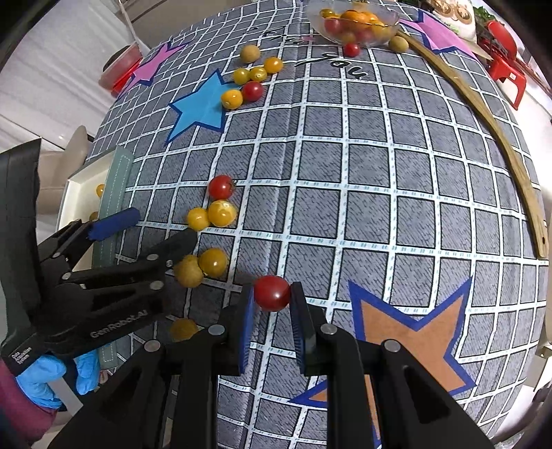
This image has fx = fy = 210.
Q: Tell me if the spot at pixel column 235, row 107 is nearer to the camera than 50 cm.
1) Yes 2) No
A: 1
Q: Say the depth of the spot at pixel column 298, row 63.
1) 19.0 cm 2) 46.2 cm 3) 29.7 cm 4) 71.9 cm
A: 1
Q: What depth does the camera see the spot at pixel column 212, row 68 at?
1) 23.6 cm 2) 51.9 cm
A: 1
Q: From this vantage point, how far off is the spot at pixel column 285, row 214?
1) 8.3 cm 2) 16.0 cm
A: 2
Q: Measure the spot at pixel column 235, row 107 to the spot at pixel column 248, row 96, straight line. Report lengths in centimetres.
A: 2.0 cm.
